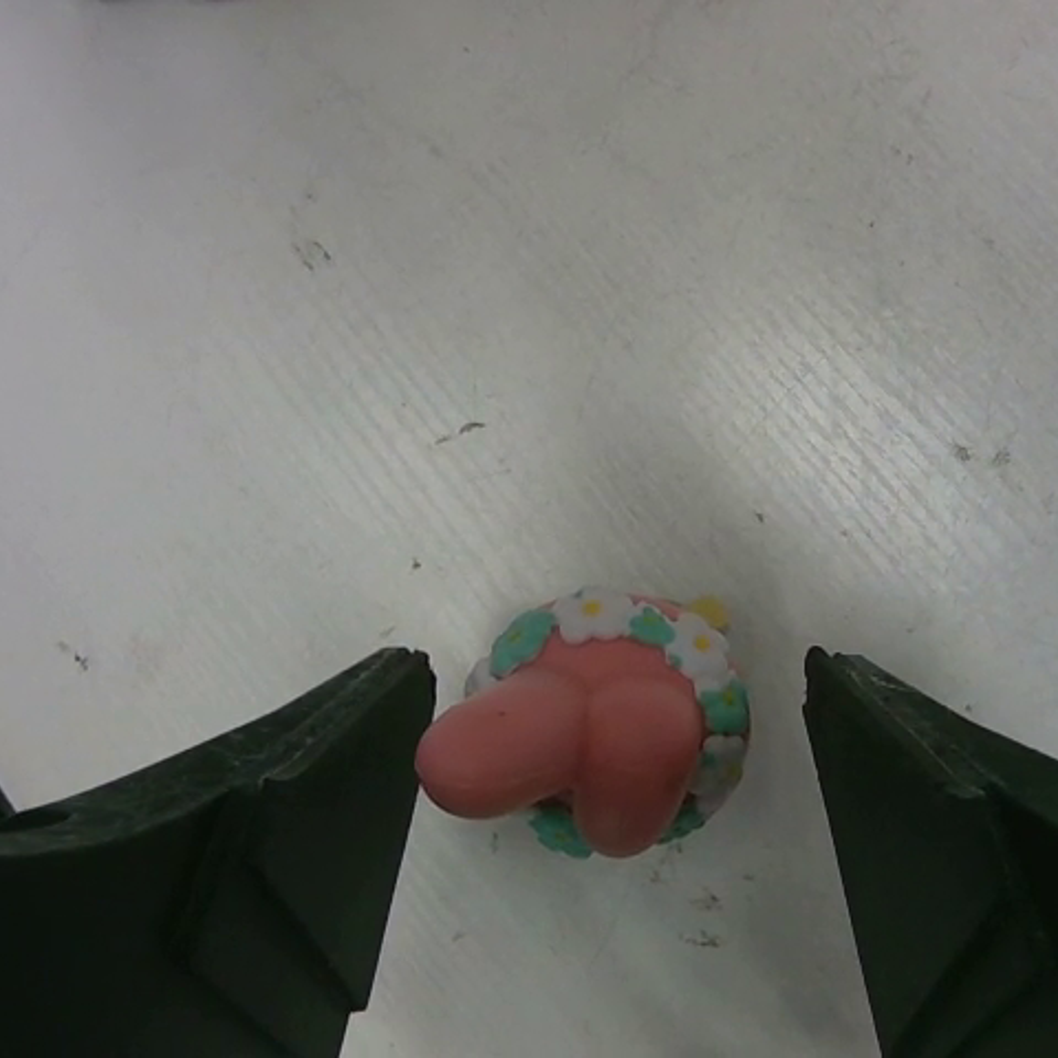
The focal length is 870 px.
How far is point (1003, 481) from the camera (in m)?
0.16
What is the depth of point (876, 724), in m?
0.11
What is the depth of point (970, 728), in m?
0.10
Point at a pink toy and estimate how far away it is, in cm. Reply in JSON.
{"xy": [598, 721], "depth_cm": 11.3}
